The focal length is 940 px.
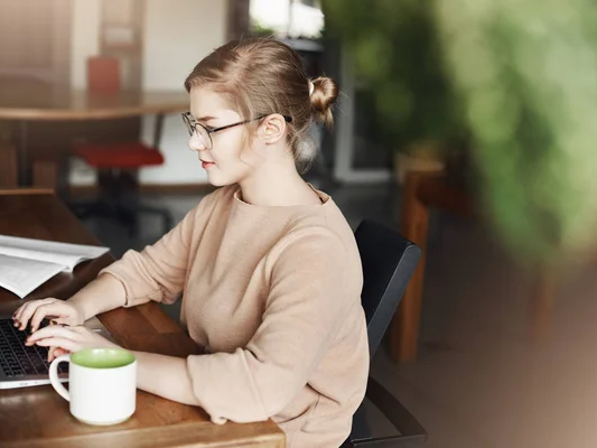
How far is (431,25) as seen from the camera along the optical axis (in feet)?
15.1

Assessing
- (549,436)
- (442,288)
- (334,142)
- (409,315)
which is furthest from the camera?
(334,142)

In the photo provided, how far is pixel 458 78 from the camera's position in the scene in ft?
14.3

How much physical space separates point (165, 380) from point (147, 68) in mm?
4624

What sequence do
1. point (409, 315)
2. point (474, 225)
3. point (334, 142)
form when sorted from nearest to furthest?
point (409, 315), point (474, 225), point (334, 142)

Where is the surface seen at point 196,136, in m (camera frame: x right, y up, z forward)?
(-0.14, 0.12, 1.31)

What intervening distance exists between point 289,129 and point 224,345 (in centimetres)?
32

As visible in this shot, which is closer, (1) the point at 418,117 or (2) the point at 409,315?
(2) the point at 409,315

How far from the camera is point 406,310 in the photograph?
125 inches

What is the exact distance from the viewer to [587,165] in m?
3.40

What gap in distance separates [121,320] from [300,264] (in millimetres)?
388

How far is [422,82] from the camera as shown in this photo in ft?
15.4

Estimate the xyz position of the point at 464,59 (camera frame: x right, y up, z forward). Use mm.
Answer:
(747, 739, 4232)

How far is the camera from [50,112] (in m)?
3.89

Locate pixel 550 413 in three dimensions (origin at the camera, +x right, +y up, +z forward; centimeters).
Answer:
(76, -57, 282)

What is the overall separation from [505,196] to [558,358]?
891 mm

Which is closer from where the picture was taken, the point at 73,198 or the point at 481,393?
the point at 481,393

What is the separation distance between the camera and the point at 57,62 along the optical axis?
17.8 ft

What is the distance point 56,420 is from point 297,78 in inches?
22.9

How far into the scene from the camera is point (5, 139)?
535 cm

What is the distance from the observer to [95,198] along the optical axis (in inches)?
210

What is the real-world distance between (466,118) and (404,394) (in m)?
1.88

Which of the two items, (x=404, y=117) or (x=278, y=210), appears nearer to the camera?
(x=278, y=210)
